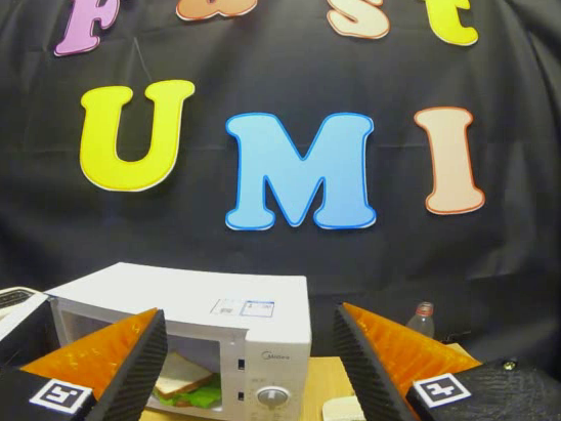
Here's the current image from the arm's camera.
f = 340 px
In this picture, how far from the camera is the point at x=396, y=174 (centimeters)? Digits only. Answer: 76.1
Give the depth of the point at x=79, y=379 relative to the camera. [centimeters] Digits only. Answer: 8.0
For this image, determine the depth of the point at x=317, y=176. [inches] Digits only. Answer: 29.9
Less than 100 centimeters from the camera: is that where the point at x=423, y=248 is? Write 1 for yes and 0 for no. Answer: 1
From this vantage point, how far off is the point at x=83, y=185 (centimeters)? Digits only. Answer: 75.1
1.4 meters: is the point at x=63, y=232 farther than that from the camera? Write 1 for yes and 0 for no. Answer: 0
